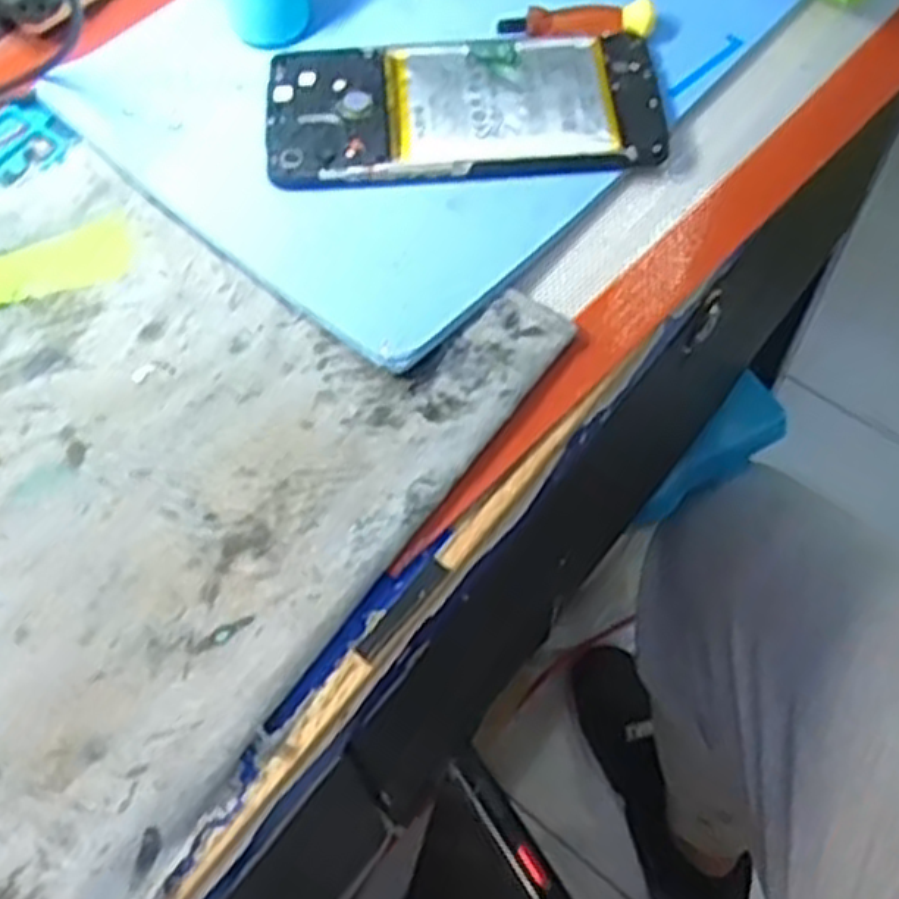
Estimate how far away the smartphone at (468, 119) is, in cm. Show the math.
Edge pixels: (266, 122), (663, 95)
True size across the view ≈ 16.2 cm
Size in pixels = sqrt((663 - 266)^2 + (122 - 95)^2) = 398 px
Focal length ≈ 1030 px
Depth = focal length * true size / size in pixels = 1030 * 16.2 / 398 = 41.9 cm
